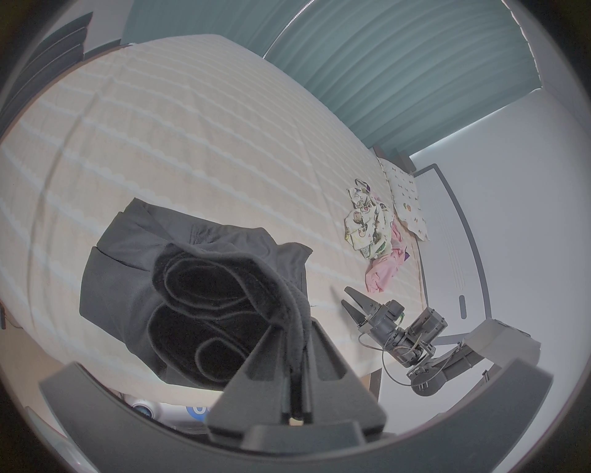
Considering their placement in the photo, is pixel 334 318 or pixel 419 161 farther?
pixel 419 161

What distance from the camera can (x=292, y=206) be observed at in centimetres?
36.4

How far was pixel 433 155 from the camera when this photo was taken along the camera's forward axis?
119.4cm

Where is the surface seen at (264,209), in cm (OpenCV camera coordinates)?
(-6.1, -5.5, 31.0)

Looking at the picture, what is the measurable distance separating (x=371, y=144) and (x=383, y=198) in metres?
1.042

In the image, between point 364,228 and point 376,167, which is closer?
point 364,228

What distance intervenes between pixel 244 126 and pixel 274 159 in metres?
0.121

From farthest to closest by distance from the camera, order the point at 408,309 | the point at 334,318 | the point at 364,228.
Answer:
the point at 408,309, the point at 364,228, the point at 334,318

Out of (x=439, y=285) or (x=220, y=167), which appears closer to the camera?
(x=220, y=167)

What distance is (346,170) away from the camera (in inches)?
25.44

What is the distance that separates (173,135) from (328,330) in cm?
50.5

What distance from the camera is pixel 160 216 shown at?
0.577 feet

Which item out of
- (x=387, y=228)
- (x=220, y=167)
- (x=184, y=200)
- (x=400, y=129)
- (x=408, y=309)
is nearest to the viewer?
(x=184, y=200)

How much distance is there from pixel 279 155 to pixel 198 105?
24.2cm

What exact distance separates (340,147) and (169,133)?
733 millimetres

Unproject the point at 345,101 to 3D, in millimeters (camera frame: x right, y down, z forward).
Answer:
(446, -1202, 1119)

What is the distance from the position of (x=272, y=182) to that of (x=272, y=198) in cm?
4.5

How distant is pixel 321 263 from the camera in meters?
0.364

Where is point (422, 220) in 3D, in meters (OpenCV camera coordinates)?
(0.965, -0.123, 1.016)

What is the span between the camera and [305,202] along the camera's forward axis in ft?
1.305

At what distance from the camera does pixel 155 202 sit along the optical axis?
18.6 cm

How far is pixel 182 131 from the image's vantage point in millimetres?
238

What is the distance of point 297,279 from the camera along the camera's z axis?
0.954 ft
